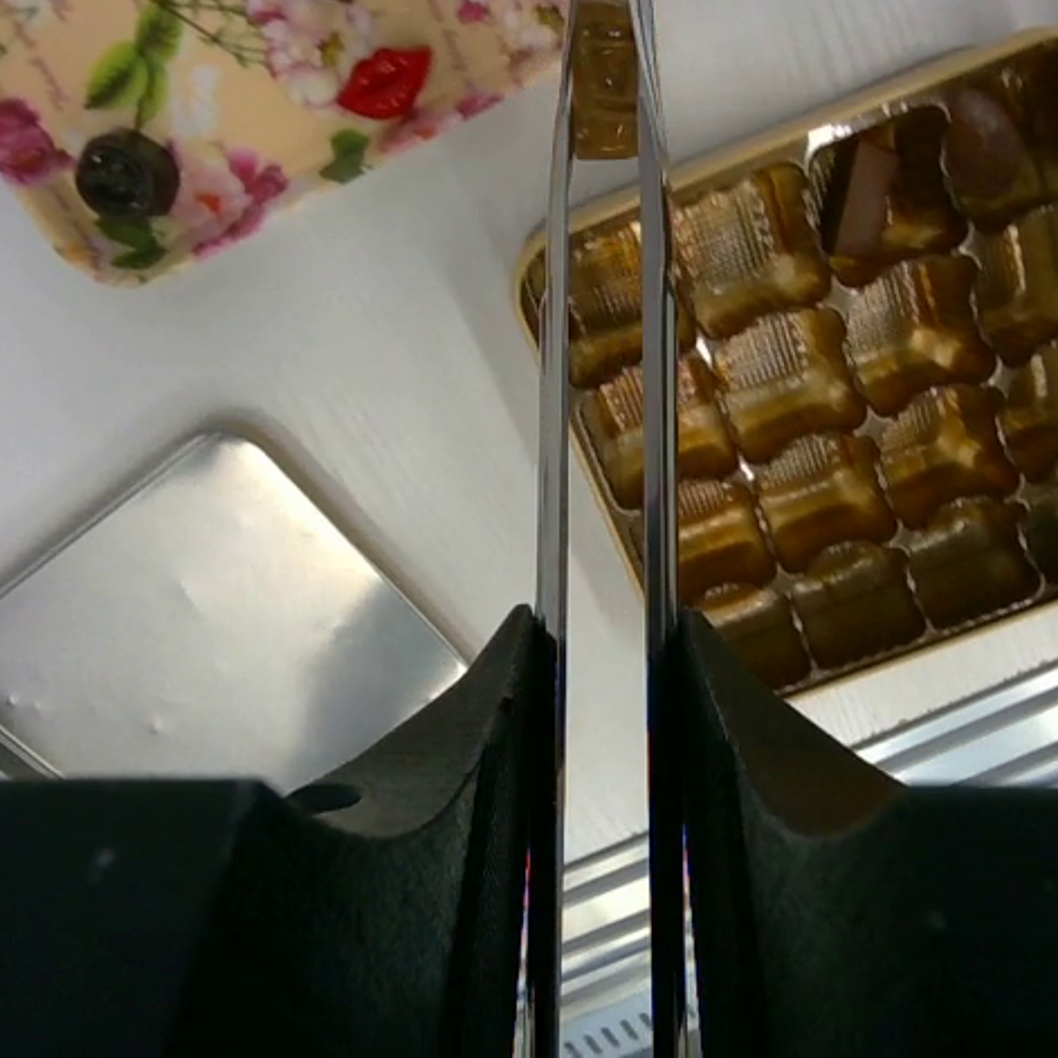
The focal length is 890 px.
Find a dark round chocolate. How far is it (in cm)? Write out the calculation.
Position in the image: (126, 176)
Opposite edges: (128, 131), (128, 219)
Size in pixels = 219 − 131 = 88 px
Physical size ≈ 2.9 cm
Depth = focal length × physical size ÷ size in pixels = 890 × 2.9 ÷ 88 = 29.3 cm
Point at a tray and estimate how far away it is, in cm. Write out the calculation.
Position in the image: (872, 340)
Opposite edges: (865, 94), (941, 639)
Size in pixels = √((941 − 865)² + (639 − 94)²) = 550 px
Physical size ≈ 18.1 cm
Depth = focal length × physical size ÷ size in pixels = 890 × 18.1 ÷ 550 = 29.3 cm
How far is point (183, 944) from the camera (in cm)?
3.2
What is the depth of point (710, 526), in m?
0.306
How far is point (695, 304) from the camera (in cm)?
28.7
